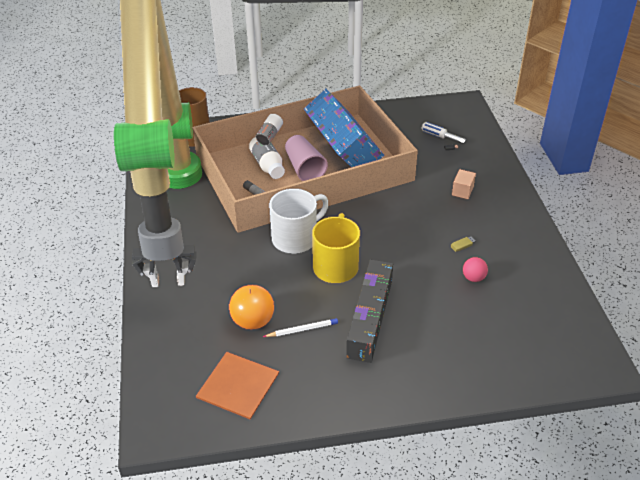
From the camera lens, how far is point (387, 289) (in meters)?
1.35

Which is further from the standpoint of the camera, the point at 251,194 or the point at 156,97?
the point at 251,194

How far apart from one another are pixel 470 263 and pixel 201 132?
625mm

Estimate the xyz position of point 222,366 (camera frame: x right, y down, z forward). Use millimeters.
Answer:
(-156, 202, 1272)

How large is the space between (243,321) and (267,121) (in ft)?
1.63

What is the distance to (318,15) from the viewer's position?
140.16 inches

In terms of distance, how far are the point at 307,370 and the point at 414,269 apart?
294mm

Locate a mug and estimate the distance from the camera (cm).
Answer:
[335, 259], 136.9 cm

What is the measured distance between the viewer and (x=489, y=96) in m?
3.07

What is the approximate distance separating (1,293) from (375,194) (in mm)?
1313

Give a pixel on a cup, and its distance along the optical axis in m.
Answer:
(299, 156), 1.581 m

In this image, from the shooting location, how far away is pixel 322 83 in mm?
3152

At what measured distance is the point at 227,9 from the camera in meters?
3.01

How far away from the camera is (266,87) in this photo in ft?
10.28

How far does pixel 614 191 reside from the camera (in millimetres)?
2651

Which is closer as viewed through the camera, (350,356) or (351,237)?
(350,356)

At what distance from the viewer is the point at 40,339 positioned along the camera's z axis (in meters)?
2.21

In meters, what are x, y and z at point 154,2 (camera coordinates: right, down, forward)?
(-0.248, -0.355, 1.194)

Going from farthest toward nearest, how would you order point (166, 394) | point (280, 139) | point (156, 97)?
1. point (280, 139)
2. point (166, 394)
3. point (156, 97)
